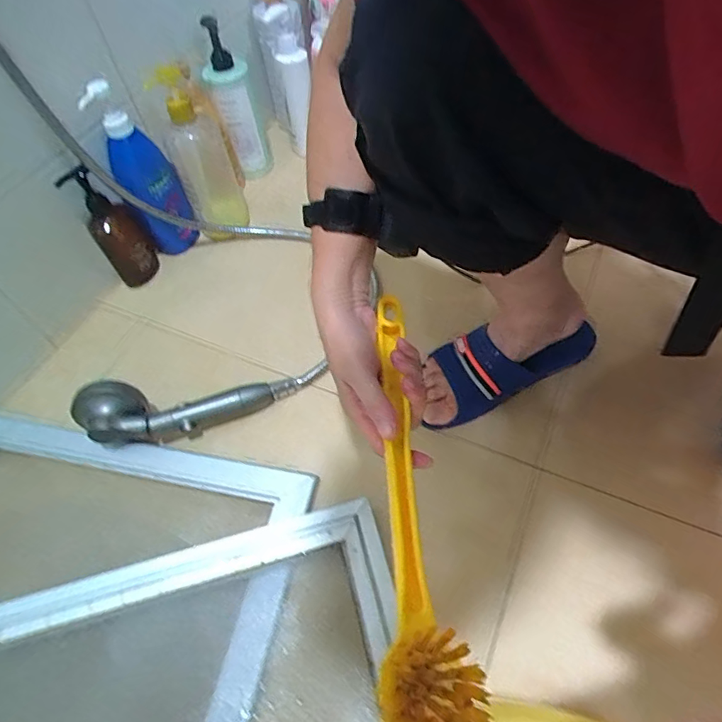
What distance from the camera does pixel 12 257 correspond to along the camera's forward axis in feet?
2.305

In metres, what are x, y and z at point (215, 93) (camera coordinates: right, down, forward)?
(-0.235, -0.432, 0.777)

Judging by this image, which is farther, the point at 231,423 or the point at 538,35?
the point at 231,423

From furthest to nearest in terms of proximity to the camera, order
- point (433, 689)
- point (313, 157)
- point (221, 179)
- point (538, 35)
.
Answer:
point (221, 179) → point (313, 157) → point (433, 689) → point (538, 35)

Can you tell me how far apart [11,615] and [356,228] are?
0.506m

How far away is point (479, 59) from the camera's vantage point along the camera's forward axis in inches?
8.62

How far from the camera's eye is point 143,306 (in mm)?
729

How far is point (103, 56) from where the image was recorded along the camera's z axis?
0.626m

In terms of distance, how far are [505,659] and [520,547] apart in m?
0.108

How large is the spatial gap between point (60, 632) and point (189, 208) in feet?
1.960

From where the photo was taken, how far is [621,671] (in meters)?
0.447

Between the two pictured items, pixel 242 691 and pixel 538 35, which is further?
pixel 242 691

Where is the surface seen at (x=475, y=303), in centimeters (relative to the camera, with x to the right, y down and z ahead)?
(17.2, -8.6, 72.5)

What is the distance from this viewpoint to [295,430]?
62.6 centimetres

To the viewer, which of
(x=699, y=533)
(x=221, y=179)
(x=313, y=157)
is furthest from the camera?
(x=221, y=179)

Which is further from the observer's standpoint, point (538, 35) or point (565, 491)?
point (565, 491)

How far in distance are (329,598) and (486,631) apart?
6.32 inches

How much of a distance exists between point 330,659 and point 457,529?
18.0 cm

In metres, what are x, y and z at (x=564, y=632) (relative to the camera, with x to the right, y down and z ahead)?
(0.200, 0.268, 0.475)

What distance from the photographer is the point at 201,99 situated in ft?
2.483

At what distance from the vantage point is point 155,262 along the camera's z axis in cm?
77.3

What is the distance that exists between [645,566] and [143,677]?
515 millimetres

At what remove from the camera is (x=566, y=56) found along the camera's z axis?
0.200m
